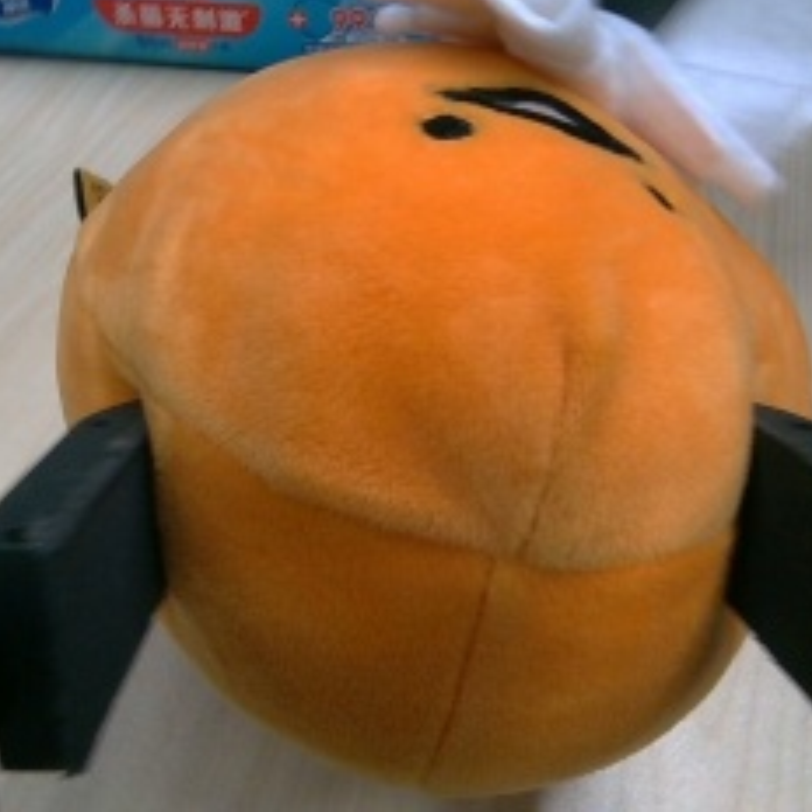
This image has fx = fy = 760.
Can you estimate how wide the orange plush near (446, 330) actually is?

0.090 metres

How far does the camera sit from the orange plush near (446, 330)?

0.071 metres

